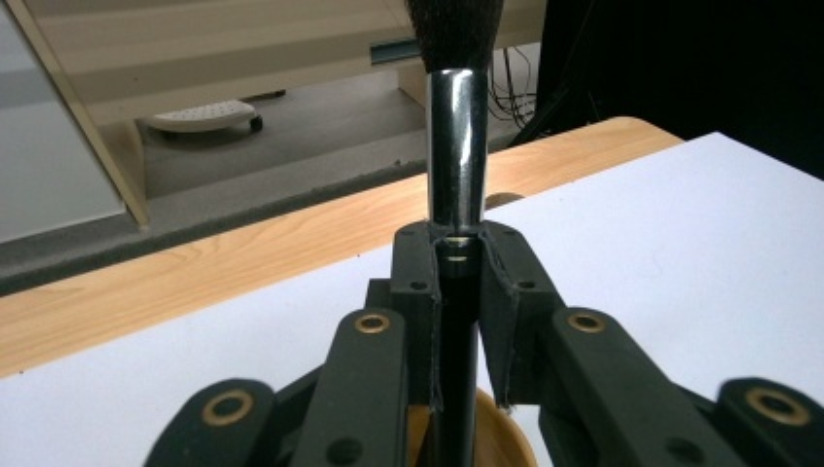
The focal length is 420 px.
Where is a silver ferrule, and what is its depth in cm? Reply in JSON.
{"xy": [455, 86], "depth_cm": 7.8}
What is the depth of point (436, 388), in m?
0.08
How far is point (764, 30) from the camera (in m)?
0.91
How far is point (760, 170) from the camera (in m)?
0.38
